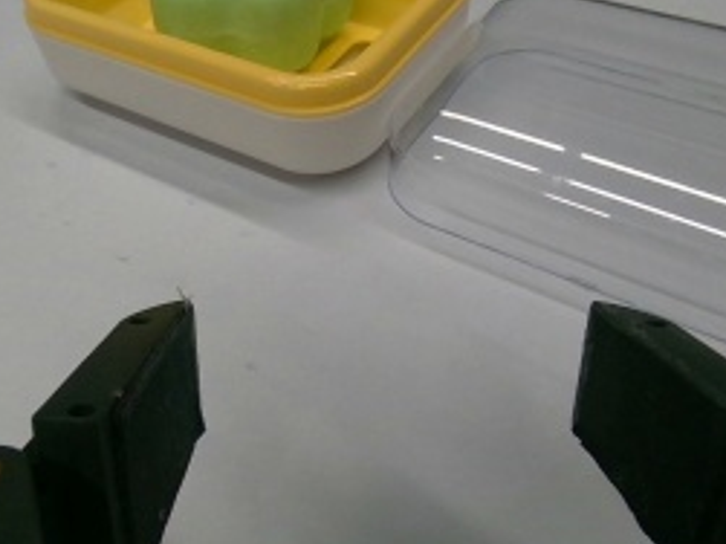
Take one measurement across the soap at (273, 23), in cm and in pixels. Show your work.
True size ≈ 6.1 cm
Edge pixels: (154, 23), (345, 23)
Apparent size = 345 − 154 = 191 px
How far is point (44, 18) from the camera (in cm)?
19.3
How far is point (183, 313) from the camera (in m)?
0.094
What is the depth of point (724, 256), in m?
0.163
